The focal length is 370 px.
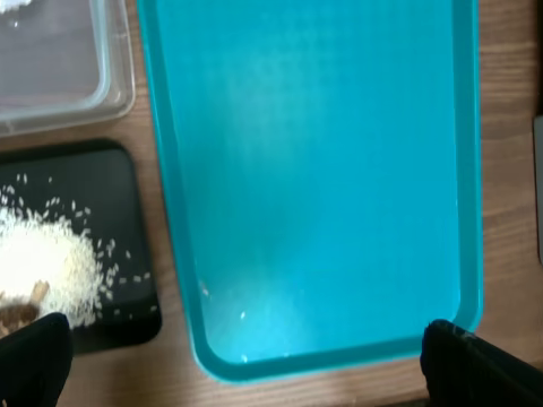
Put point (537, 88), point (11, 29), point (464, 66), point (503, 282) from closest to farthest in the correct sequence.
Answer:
1. point (11, 29)
2. point (464, 66)
3. point (537, 88)
4. point (503, 282)

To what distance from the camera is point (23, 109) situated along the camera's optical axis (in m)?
0.311

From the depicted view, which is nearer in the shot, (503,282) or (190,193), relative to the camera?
(190,193)

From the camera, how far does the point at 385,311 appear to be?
0.391m

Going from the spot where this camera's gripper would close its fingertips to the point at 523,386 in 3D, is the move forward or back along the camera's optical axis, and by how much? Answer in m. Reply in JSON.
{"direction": "back", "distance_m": 0.030}

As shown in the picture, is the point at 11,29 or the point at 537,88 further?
the point at 537,88

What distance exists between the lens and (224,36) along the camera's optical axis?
328 millimetres

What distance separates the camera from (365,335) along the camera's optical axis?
392 millimetres

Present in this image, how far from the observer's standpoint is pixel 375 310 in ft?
1.277

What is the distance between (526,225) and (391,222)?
15.1cm

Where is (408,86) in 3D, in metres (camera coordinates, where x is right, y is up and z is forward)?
(0.131, 0.112, 0.359)

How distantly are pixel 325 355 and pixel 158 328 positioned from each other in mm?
173

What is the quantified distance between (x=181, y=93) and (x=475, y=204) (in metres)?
0.304

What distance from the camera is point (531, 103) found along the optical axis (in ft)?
1.253

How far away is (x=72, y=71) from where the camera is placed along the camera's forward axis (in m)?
0.314

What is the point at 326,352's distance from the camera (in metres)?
0.387

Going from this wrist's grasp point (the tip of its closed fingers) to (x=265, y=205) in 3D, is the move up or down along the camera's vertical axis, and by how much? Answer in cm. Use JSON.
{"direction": "up", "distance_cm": 3.2}

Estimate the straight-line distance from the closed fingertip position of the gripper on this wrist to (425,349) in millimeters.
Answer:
47

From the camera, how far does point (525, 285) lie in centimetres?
41.3

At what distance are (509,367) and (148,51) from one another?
0.324m

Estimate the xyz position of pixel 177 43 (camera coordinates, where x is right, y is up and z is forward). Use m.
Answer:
(-0.085, 0.143, 0.324)

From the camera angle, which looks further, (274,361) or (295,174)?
(274,361)

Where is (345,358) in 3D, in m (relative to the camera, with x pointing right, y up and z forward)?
(0.076, -0.161, 0.383)

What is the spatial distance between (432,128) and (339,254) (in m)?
0.154

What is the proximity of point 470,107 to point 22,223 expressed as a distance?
43.5 centimetres

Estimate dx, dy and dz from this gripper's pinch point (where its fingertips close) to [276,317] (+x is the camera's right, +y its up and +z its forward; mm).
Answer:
(12, -82, 280)

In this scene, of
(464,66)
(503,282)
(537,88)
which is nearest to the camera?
(464,66)
